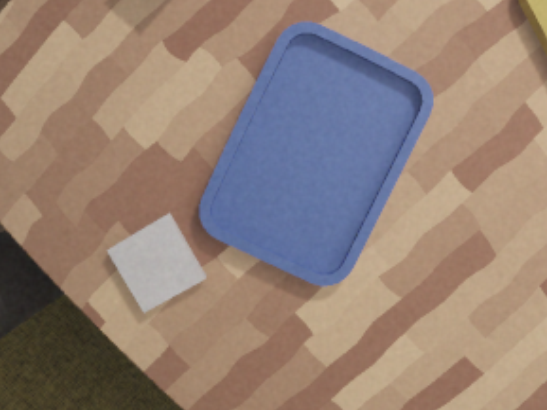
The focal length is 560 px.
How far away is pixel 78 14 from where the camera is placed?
34.4cm

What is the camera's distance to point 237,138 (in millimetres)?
338

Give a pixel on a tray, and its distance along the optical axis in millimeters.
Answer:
(315, 153), 344 millimeters

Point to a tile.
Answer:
(156,263)

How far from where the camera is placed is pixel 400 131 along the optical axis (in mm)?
339

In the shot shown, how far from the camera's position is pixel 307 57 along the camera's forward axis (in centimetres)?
33.8

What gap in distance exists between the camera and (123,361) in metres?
0.992

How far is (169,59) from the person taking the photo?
0.345 meters

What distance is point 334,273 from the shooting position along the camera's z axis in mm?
344
